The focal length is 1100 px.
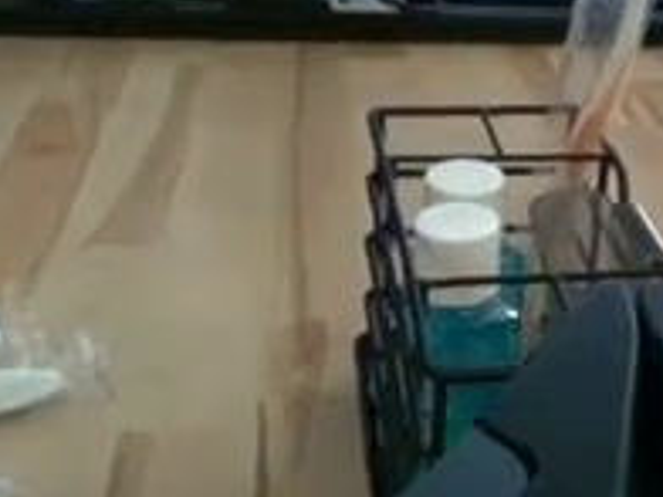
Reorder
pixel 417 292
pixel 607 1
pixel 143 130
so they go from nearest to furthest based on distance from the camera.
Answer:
pixel 417 292, pixel 607 1, pixel 143 130

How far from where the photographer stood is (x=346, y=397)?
1.299 ft

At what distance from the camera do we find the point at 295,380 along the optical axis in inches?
15.94

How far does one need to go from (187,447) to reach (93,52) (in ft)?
1.299

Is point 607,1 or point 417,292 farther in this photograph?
point 607,1

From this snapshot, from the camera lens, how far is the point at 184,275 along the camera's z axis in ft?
1.544

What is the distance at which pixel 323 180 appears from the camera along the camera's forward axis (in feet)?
1.799

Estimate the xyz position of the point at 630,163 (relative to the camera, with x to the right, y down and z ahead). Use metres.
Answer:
(0.159, -0.045, 0.567)

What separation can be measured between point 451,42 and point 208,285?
34.3 centimetres

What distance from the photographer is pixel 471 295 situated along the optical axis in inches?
11.10

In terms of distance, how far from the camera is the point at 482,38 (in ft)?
2.436

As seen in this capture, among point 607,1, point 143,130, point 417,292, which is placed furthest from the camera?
point 143,130

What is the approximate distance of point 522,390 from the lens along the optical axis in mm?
80

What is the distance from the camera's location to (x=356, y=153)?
57.7 centimetres

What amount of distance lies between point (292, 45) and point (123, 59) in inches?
4.17

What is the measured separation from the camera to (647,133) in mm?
600

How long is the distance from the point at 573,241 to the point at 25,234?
272mm

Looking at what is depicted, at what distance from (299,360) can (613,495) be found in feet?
1.163

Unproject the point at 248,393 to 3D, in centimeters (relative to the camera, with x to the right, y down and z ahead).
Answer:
(-2.6, 4.9, 40.0)

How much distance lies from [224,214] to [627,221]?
9.82 inches

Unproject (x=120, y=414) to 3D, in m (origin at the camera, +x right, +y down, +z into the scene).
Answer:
(-0.067, 0.054, 0.392)
